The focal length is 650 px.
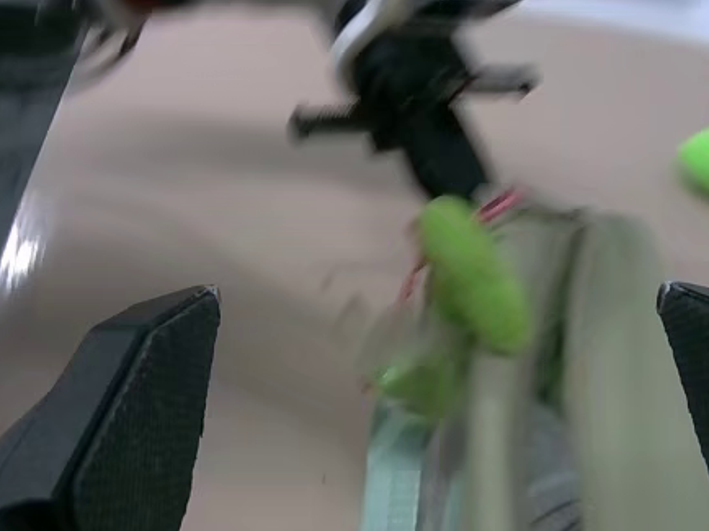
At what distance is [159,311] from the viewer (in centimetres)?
8.4

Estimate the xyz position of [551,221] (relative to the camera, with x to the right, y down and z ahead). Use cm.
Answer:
(7.5, -1.7, 24.1)

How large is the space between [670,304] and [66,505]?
0.088m

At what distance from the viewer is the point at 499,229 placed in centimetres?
23.6

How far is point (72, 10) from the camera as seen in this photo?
0.331m

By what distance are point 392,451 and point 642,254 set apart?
0.134 meters

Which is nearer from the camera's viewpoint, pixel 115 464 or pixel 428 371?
pixel 115 464

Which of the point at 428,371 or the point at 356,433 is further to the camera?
the point at 356,433

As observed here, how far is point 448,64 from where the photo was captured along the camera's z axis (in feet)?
0.917

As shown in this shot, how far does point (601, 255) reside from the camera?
0.237 m

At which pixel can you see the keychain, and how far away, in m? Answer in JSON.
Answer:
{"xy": [474, 278], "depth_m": 0.202}

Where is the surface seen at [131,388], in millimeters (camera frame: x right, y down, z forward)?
(-24, 13, 71)

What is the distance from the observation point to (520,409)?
193 millimetres

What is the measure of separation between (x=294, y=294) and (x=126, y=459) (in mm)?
320

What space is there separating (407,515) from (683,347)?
196mm

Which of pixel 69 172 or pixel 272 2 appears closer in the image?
pixel 272 2

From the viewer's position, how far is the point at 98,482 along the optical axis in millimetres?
65

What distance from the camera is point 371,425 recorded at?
1.105 feet
